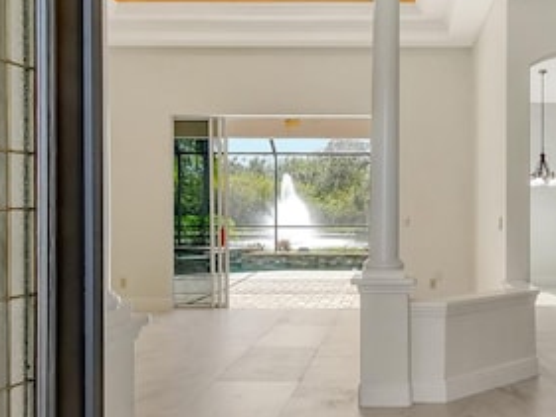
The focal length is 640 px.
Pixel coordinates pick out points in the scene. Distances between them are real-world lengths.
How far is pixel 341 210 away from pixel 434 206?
5.69m

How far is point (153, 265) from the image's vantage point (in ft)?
24.9

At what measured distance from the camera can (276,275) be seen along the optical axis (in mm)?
12070

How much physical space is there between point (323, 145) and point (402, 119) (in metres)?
5.26

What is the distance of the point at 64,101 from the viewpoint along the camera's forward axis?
1262mm

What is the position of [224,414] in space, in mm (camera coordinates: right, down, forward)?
(-281, 1144, 3574)

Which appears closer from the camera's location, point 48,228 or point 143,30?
point 48,228

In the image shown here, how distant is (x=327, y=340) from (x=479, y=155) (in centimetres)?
266

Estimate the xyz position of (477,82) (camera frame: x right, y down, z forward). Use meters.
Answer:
(2.17, -1.37, 6.69)

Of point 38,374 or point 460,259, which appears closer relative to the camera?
point 38,374

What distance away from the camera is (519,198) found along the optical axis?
4.71 meters

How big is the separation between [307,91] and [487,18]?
230 cm

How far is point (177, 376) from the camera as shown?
4492 millimetres

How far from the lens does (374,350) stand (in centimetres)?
359

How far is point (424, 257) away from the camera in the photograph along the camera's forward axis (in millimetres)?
7213

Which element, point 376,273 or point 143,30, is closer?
point 376,273

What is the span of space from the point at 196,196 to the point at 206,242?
542 mm

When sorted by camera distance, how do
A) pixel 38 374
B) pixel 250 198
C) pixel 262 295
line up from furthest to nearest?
pixel 250 198
pixel 262 295
pixel 38 374

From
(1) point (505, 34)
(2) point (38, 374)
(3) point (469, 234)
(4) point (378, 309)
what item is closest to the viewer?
(2) point (38, 374)

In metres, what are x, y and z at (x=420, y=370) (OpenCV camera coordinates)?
(0.85, 0.96, 3.64)

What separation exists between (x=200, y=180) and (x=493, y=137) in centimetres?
352

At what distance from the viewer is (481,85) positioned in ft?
20.9

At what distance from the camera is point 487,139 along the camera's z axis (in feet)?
19.5
